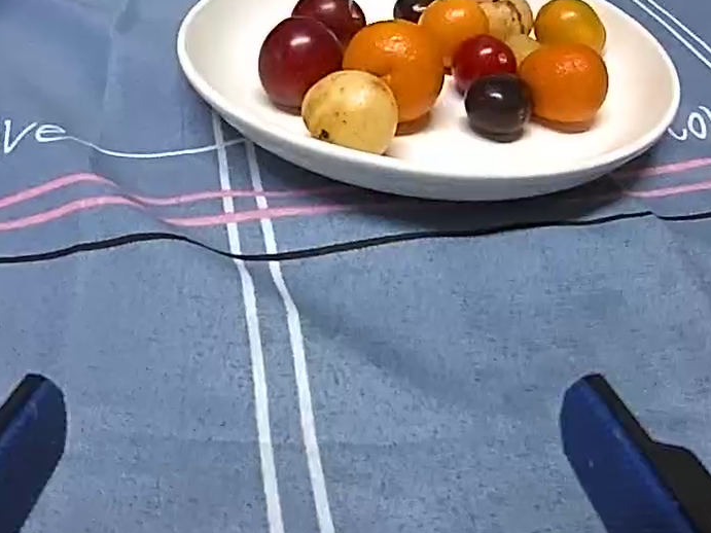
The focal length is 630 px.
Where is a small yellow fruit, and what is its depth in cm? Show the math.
Location: (348, 106)
Endpoints: (305, 97), (399, 120)
Size in the image = √((399 - 305)² + (120 - 97)²) = 97 px
True size ≈ 3.8 cm
Depth = focal length × true size / size in the image = 630 × 3.8 / 97 = 24.7 cm
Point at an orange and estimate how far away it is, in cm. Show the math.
Location: (393, 50)
Endpoints: (363, 29), (436, 98)
Size in the image = √((436 - 363)² + (98 - 29)²) = 100 px
True size ≈ 4.3 cm
Depth = focal length × true size / size in the image = 630 × 4.3 / 100 = 27.1 cm
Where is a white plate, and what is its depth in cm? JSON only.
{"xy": [433, 172], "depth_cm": 21.2}
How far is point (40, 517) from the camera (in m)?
0.149
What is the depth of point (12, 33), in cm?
38.9
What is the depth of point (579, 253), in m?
0.224
